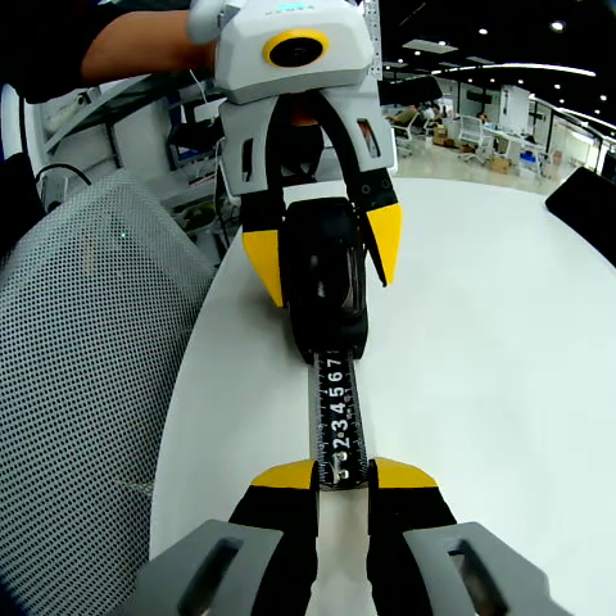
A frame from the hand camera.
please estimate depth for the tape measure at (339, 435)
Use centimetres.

12.8 cm

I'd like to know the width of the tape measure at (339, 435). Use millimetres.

22 mm

